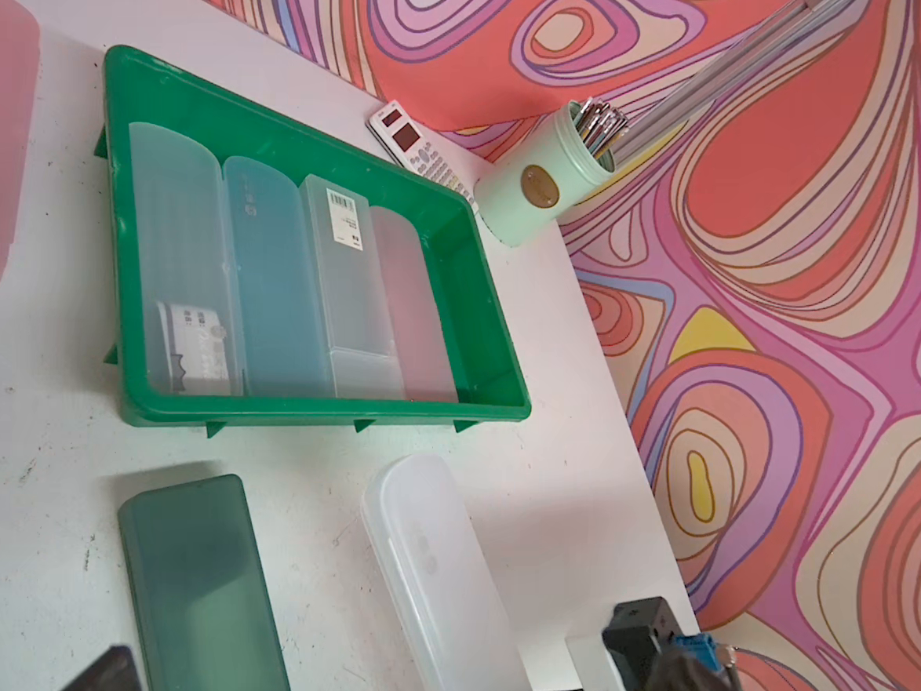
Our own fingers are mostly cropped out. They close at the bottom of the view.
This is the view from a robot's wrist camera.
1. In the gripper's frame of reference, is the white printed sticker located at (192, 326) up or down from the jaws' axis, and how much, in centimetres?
Down by 3.4 cm.
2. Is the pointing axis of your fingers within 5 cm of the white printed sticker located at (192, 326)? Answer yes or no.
No.
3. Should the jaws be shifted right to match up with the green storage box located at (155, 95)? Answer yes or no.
No.
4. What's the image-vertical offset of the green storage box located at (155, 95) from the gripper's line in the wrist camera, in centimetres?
Up by 8.8 cm.
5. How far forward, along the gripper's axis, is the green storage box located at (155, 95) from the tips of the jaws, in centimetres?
About 35.6 cm.
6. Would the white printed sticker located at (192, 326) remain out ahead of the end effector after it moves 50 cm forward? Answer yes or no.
No.
